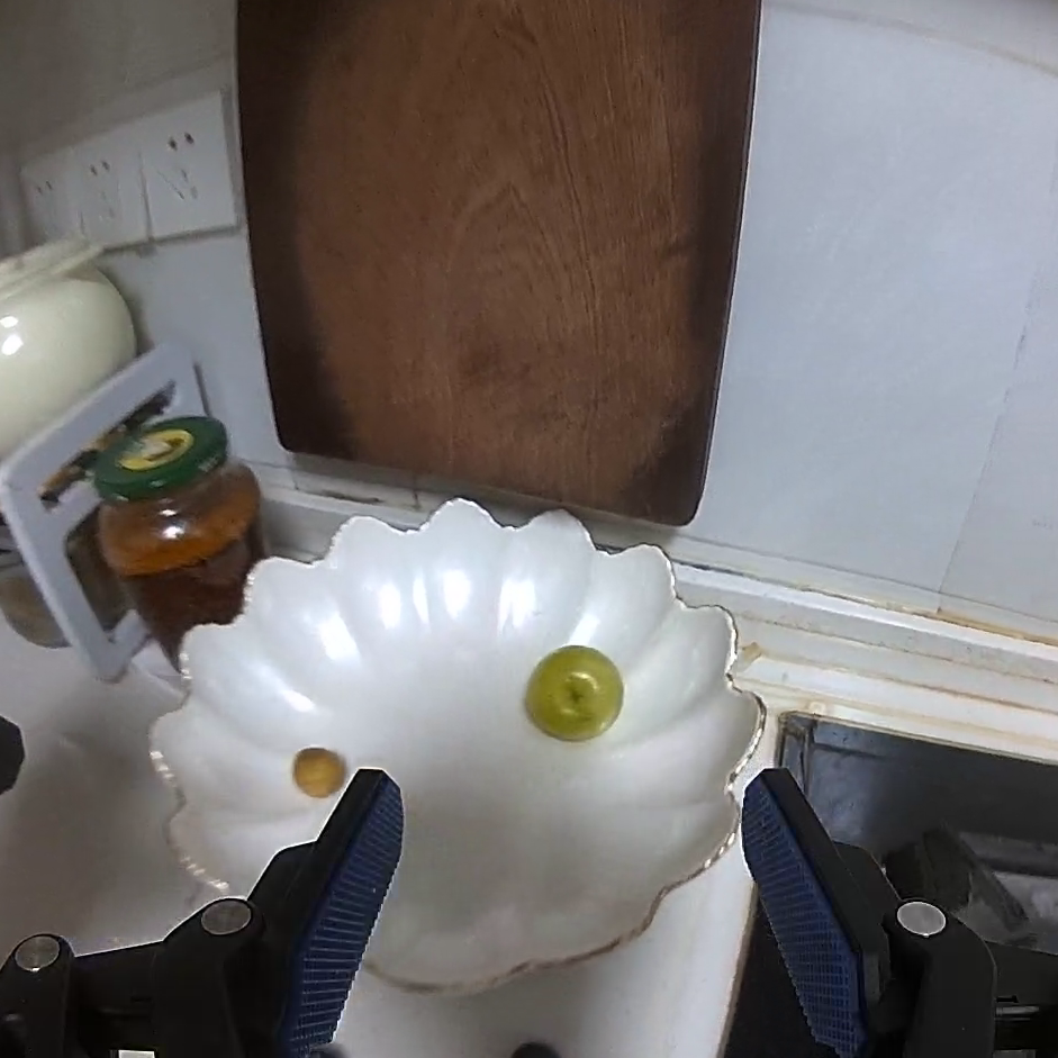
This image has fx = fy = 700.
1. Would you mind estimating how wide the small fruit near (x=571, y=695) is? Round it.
5 cm
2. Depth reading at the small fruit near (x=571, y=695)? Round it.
33 cm
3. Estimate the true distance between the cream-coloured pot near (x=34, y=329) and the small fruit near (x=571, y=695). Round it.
38 cm
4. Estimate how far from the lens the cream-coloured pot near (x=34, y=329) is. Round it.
30 cm
